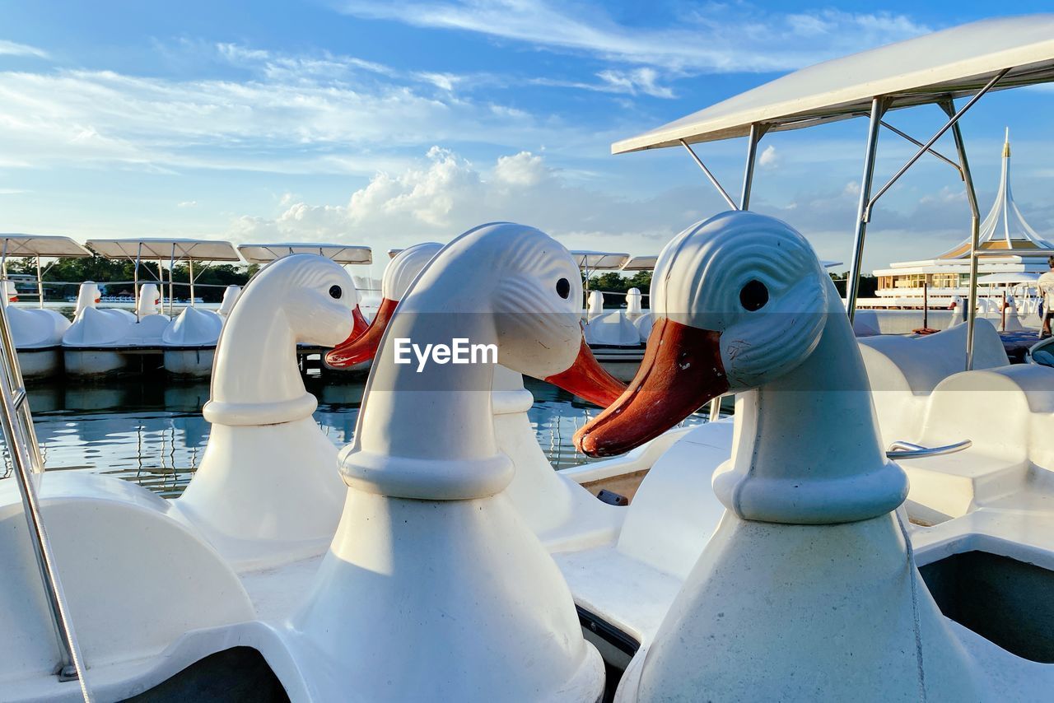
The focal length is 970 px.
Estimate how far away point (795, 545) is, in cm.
175.5
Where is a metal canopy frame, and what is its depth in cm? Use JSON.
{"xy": [869, 165], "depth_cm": 332.4}
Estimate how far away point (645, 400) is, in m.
1.757
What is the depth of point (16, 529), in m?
1.918
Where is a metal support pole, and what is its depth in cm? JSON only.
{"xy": [972, 228], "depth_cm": 400.3}
